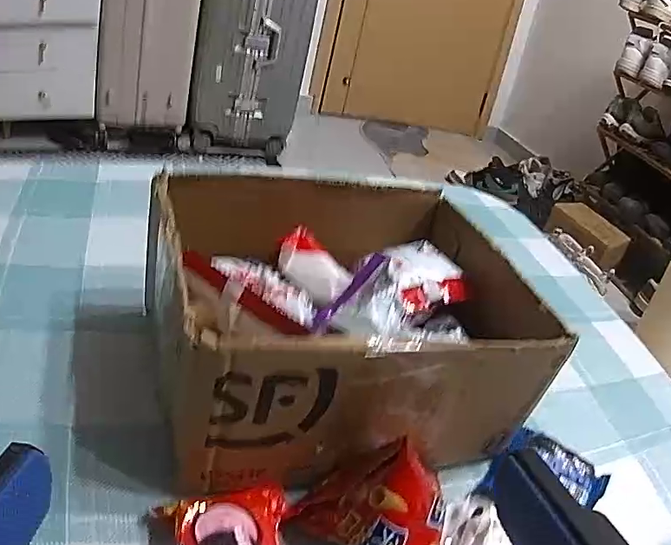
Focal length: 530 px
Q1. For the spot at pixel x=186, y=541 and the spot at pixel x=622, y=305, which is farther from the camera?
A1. the spot at pixel x=622, y=305

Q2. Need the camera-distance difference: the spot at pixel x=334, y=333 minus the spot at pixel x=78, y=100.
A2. about -1642 mm

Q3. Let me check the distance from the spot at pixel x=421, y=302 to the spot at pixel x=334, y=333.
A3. about 101 mm

